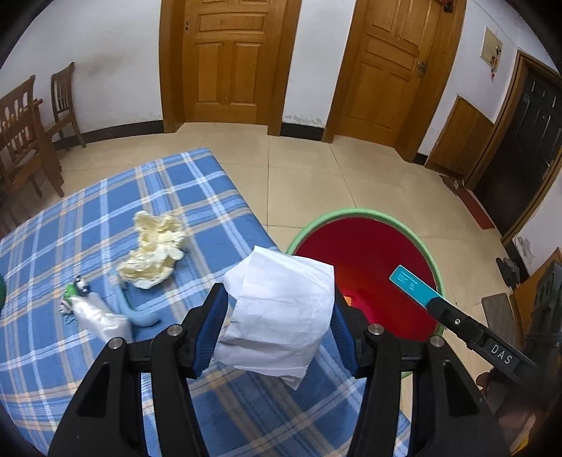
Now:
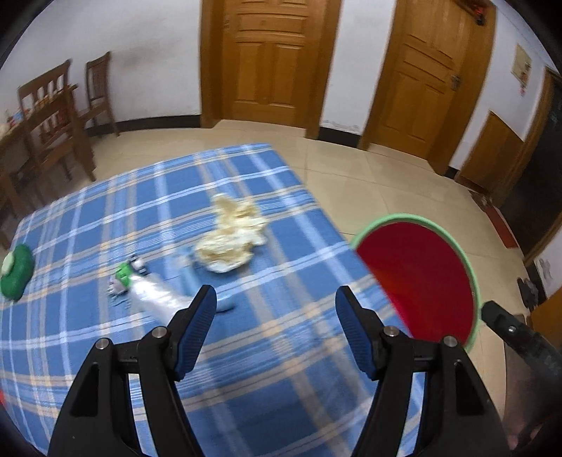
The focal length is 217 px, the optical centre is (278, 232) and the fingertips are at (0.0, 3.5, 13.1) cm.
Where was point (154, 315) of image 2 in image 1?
[93, 331]
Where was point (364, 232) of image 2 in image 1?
[306, 230]
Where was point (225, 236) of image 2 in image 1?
[144, 253]
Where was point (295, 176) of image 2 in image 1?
[229, 181]
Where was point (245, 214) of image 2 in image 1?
[166, 229]
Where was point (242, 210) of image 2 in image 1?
[163, 225]
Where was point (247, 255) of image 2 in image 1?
[168, 270]
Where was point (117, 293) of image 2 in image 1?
[67, 313]
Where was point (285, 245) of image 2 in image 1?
[209, 256]
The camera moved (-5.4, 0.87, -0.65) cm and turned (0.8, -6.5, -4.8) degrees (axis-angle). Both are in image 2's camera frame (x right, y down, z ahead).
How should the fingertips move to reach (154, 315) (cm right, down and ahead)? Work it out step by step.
Match in image 1: (93, 331)
Lens distortion: too large to triangulate
Depth ≈ 14.2 cm
Right of the camera ≈ -9.8 cm
Down from the camera ≈ 6.5 cm
From the fingertips = (right, down, depth) - fingertips = (-9.8, 6.5, 14.2) - (0.0, 3.5, 13.1) = (-9.8, 3.0, 1.1) cm
Between the fingers? no
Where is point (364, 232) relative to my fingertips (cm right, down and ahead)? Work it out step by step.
Match in image 1: (306, 230)
Lens distortion: too large to triangulate
Depth ≈ 29.5 cm
Right of the camera ≈ 12.4 cm
Down from the camera ≈ -0.1 cm
From the fingertips = (right, down, depth) - fingertips = (12.4, -0.1, 29.5) - (0.0, 3.5, 13.1) = (12.4, -3.6, 16.4) cm
Between the fingers? no
